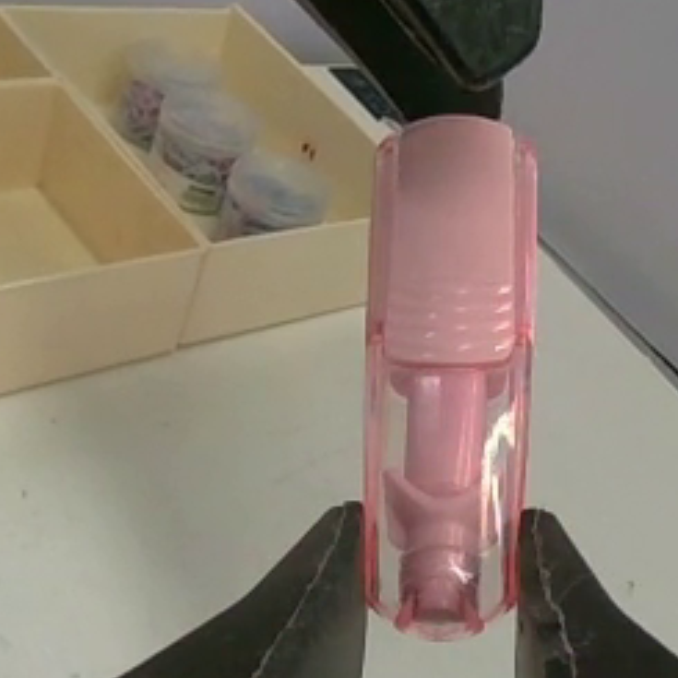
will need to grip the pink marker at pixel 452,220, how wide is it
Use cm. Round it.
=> 2 cm
